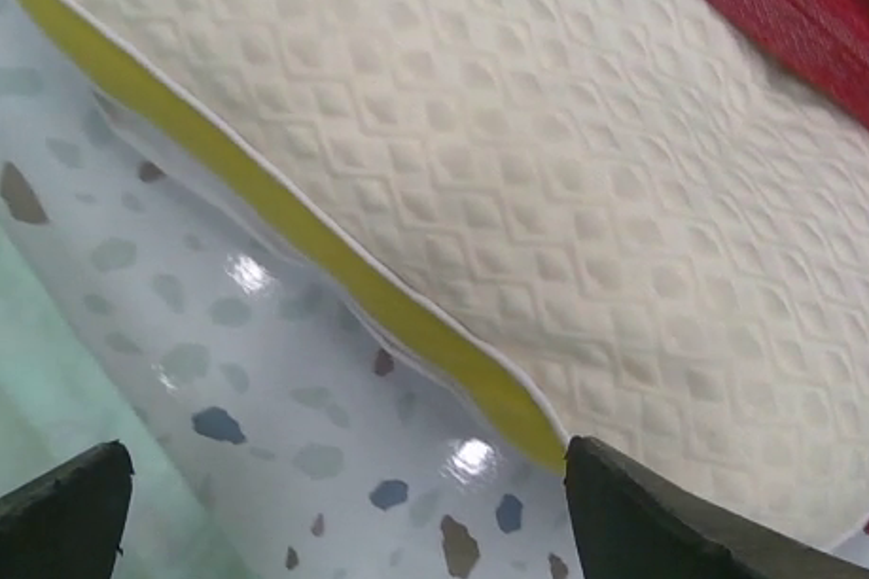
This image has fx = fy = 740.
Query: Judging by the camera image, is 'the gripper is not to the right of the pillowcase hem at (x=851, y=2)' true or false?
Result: true
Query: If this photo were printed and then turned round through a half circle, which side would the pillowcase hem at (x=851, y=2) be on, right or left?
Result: left
